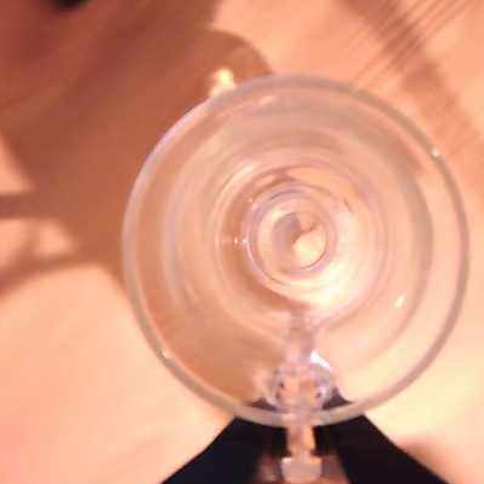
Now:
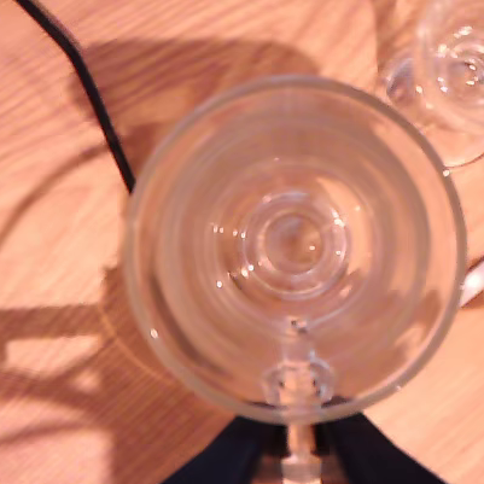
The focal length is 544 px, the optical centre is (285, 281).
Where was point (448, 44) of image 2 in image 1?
out of view
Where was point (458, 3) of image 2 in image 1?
out of view
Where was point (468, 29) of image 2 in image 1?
out of view
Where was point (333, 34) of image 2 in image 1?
out of view
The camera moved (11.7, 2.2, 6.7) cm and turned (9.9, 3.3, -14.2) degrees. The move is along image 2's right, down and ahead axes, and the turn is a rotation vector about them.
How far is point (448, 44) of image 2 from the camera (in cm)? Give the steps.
Same point in image 1: out of view, so can't triangulate
Depth ≈ 22.6 cm
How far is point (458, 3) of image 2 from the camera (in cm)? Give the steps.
Same point in image 1: out of view, so can't triangulate
Depth ≈ 22.8 cm
